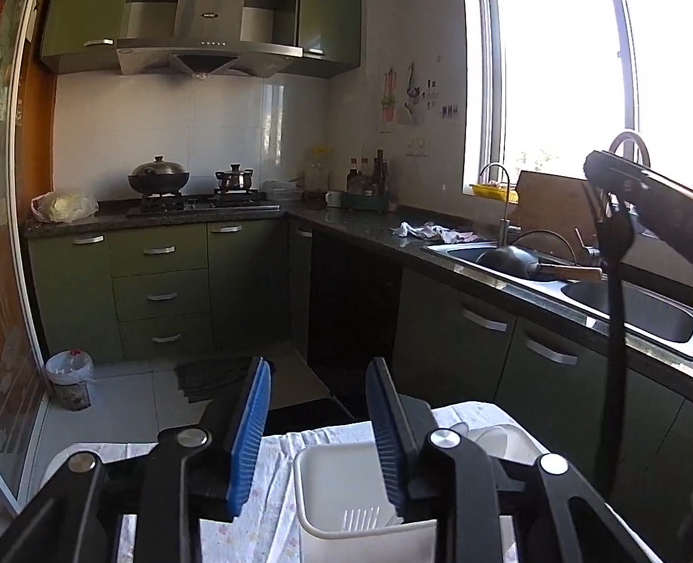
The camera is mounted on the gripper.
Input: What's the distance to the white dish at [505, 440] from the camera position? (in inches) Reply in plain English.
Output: I'd say 8.1 inches.
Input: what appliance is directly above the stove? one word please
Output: hood
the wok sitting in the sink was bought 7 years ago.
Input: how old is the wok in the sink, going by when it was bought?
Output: 7 years
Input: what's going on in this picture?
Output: a pair of black gripper jaws with blue pads reaches over a white plastic container on a cloth-covered table in a kitchen with green cabinets.
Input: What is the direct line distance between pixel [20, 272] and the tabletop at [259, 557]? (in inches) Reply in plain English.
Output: Looks like 62.3 inches.
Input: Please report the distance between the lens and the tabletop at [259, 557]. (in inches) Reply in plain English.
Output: 9.7 inches, roughly.
